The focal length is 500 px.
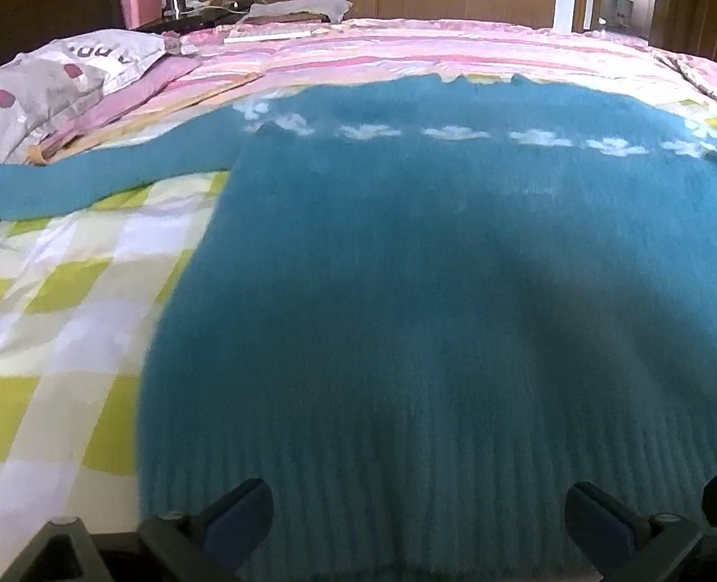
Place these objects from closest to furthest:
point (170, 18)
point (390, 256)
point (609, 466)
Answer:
point (609, 466) → point (390, 256) → point (170, 18)

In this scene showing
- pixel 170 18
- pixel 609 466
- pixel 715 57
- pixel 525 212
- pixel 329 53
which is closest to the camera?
pixel 609 466

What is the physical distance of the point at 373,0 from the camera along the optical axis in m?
2.039

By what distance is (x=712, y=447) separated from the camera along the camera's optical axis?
159 mm

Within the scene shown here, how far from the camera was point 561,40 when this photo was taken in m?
0.923

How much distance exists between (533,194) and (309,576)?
27.1 cm

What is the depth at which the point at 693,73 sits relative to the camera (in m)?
0.783

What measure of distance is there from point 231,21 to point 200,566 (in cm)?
164.0

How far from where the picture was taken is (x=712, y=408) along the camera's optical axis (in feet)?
0.571

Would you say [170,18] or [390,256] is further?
[170,18]

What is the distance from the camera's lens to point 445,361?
7.97 inches

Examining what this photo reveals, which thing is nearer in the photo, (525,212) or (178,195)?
(525,212)

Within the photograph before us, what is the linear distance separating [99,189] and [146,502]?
0.325 m

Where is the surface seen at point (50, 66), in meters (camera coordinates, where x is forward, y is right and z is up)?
(0.565, -0.455, 0.345)

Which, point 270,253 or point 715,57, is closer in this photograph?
point 270,253

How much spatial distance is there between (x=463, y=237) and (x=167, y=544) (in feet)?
0.761

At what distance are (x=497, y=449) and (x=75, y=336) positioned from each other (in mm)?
240

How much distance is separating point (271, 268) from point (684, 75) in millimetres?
1002

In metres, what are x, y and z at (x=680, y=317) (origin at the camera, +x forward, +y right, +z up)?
(0.219, 0.167, -0.008)

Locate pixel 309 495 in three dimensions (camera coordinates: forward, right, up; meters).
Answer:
(0.161, -0.018, -0.070)

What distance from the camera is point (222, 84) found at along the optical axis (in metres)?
0.756

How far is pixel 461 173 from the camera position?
0.340m

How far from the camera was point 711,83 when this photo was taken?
0.808m
